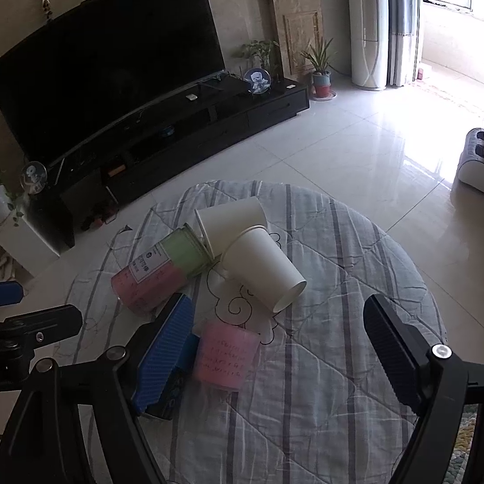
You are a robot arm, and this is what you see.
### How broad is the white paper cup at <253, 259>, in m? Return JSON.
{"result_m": 0.059}

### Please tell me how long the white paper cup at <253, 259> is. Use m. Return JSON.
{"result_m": 0.103}

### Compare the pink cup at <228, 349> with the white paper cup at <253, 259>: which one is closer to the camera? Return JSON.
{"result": "pink cup"}

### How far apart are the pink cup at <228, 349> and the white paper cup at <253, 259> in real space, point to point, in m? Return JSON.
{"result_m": 0.107}

